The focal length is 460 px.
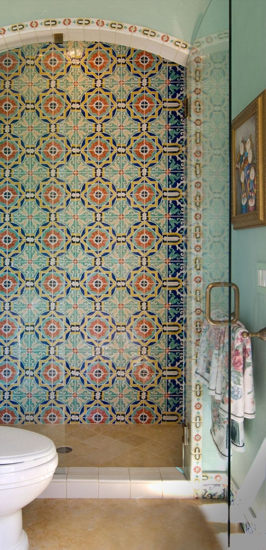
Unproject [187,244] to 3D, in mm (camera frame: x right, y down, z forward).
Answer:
(283, -160, 2377)

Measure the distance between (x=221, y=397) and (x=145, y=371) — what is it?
5.30 feet

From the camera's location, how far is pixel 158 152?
3.20 m

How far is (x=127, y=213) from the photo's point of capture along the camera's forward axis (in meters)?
3.21

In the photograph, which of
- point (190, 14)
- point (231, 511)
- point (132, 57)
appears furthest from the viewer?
point (132, 57)

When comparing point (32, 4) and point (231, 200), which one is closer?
point (231, 200)

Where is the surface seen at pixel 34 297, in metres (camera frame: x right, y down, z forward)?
(-0.49, 0.11, 2.29)

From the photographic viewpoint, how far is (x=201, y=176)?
84.3 inches

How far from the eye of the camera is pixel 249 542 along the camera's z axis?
155cm

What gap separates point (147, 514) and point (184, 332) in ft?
2.99

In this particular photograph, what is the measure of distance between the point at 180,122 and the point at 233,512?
2.50 m

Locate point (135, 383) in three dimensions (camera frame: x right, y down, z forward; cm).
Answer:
(2, 78, 327)

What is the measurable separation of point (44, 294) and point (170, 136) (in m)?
1.57

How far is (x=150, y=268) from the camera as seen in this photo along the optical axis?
128 inches

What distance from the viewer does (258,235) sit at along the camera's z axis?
176 cm

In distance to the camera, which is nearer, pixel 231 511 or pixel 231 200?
pixel 231 511

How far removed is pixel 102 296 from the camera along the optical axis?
3223 millimetres

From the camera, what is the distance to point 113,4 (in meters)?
2.27

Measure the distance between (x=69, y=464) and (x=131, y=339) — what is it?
1.02 meters

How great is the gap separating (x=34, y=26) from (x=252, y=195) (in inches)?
56.1

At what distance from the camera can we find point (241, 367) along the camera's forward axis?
5.54 ft

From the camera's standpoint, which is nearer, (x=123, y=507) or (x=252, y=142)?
(x=252, y=142)

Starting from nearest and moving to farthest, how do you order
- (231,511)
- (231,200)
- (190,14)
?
1. (231,511)
2. (231,200)
3. (190,14)
